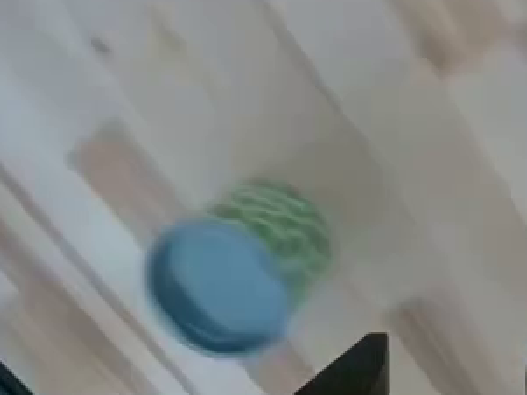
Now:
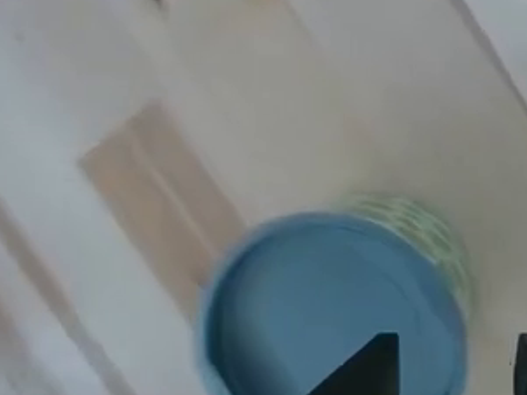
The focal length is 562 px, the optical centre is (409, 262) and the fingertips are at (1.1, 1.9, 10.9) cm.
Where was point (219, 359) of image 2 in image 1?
[159, 293]
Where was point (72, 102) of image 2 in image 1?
[56, 117]
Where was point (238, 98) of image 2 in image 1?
[167, 118]
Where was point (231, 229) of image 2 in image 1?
[171, 201]
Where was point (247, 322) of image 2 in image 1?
[176, 273]
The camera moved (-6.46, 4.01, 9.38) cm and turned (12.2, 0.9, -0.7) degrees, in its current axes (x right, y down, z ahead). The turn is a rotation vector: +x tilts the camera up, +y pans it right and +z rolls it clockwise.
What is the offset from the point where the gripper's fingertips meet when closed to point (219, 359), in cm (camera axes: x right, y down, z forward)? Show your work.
Same point in image 1: (159, 293)
Lens distortion: small
Corrected for the turn = (159, 293) rotated by (-12.2, -0.9, 0.7) degrees = (138, 414)
Parallax in x = 138 - 219 = -81 px
Pixels from centre = 138 - 409 = -271 px
Depth = (focal length * move right - pixels from centre * move ahead) / parallax = (562 * (-6.46) - (-271) * 9.38) / (-81) = (-3630.52 - (-2541.98)) / (-81) = -1088.54 / (-81) = 13.4 cm
Right of the camera = (x - centre x) * depth / focal length = (219 - 409) * 13.4 / 562 = -4.5 cm
Down from the camera = (y - centre y) * depth / focal length = (359 - 262) * 13.4 / 562 = 2.3 cm
Offset = (right, down, depth) - fingertips = (-4.5, 2.3, 13.4) - (1.1, 1.9, 10.9) = (-5.6, 0.4, 2.5) cm
Between the fingers? no
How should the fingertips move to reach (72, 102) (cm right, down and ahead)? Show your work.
Same point in image 1: (56, 117)
Lens distortion: small
Corrected for the turn = (56, 117) rotated by (-12.2, -0.9, 0.7) degrees = (56, 235)
Parallax in y = 235 - 102 = 133 px
Pixels from centre = 235 - 262 = -27 px
Depth = (focal length * move down - pixels from centre * move ahead) / parallax = (562 * 4.01 - (-27) * 9.38) / 133 = (2253.62 - (-253.26)) / 133 = 2506.88 / 133 = 18.8 cm
Right of the camera = (x - centre x) * depth / focal length = (72 - 409) * 18.8 / 562 = -11.3 cm
Down from the camera = (y - centre y) * depth / focal length = (102 - 262) * 18.8 / 562 = -5.4 cm
Offset = (right, down, depth) - fingertips = (-11.3, -5.4, 18.8) - (1.1, 1.9, 10.9) = (-12.4, -7.3, 7.9) cm
Between the fingers? no
